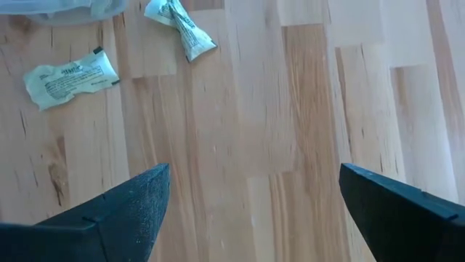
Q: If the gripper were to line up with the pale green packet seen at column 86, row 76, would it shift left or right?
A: left
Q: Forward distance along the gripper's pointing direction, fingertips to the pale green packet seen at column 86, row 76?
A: approx. 0.078 metres
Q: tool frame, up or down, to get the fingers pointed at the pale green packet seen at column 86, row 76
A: up
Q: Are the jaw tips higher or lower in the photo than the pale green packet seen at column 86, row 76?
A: lower
